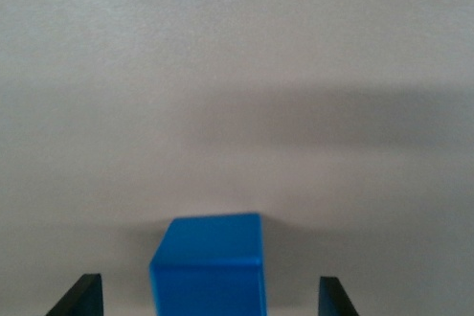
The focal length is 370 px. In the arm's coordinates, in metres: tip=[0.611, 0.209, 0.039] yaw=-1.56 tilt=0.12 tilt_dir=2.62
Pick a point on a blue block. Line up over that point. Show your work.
Blue block: pixel (211, 285)
Where the gripper would land: (214, 285)
Offset right in the picture ≈ -0.001 m
Offset up in the picture ≈ 0.002 m
Picture right, in the arm's axes = (cos(yaw), sin(yaw)) = (cos(-1.56), sin(-1.56)) = (0.011, -1.000)
Picture up, in the arm's axes = (-sin(yaw), cos(yaw)) = (1.000, 0.011)
Move = offset right × picture right + offset up × picture up = -0.001 × (0.011, -1.000) + 0.002 × (1.000, 0.011) = (0.002, 0.001) m
Target = tip + move = (0.611, 0.209) + (0.002, 0.001) = (0.613, 0.210) m
Distance to move = √(0.002² + 0.001²) = 0.002 m
Lined up before moving (within 0.02 m)? 0.002 < 0.02, so yes
